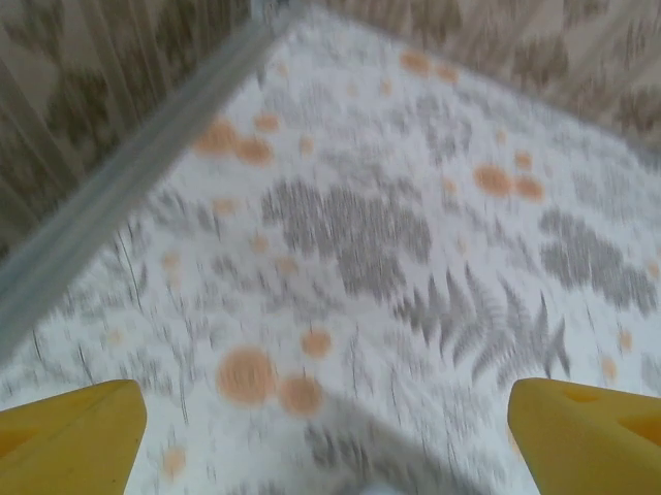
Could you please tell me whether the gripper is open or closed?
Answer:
The gripper is open, with a wide gap between its two yellow fingers.
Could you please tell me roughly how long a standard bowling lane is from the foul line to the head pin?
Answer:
About 18 metres (60 feet)
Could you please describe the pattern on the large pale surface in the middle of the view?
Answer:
It has grey leaf and fern shapes along with scattered orange round spots on a whitish background.
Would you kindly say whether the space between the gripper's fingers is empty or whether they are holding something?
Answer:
Not holding anything
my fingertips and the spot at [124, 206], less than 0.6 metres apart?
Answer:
yep
